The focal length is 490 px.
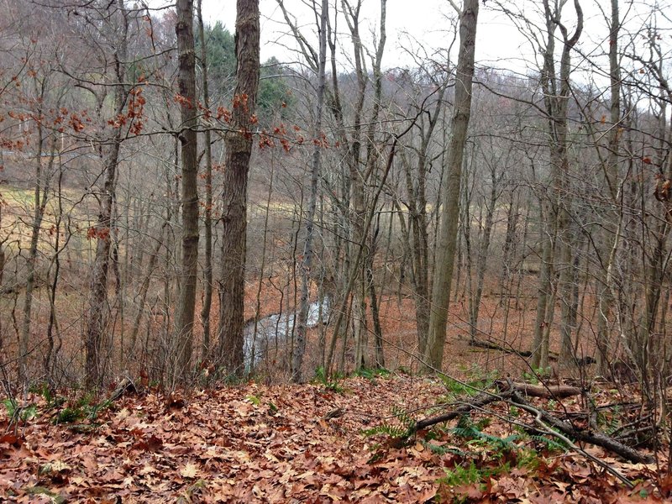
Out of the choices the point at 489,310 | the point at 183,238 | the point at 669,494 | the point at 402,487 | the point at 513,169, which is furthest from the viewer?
the point at 489,310

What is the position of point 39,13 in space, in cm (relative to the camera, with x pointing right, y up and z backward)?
(-753, 606, -1249)

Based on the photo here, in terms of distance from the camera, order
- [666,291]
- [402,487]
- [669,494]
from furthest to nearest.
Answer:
[666,291], [402,487], [669,494]

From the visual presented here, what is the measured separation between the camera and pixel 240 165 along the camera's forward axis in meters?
8.47

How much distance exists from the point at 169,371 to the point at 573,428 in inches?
162

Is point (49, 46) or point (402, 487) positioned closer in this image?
point (402, 487)

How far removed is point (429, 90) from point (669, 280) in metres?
10.6

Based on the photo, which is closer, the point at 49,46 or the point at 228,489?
the point at 228,489

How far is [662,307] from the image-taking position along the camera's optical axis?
4.47 metres

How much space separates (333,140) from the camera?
44.7ft

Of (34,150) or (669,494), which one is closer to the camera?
(669,494)

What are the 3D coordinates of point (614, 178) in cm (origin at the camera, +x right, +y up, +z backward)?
(495, 131, -873)

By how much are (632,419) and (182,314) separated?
701cm

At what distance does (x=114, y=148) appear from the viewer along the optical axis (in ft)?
39.8

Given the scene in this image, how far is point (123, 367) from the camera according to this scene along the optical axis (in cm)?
631

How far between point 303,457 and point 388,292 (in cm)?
2335

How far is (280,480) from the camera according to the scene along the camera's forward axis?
3707 mm

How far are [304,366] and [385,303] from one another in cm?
1305

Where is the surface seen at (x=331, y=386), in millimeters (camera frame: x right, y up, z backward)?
(-68, -1996, -7270)

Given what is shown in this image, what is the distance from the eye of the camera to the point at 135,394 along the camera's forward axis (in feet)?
17.7

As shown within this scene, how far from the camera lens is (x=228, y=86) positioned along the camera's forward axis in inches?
544

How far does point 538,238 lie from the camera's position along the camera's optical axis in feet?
48.8

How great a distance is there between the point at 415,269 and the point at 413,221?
7.63 feet
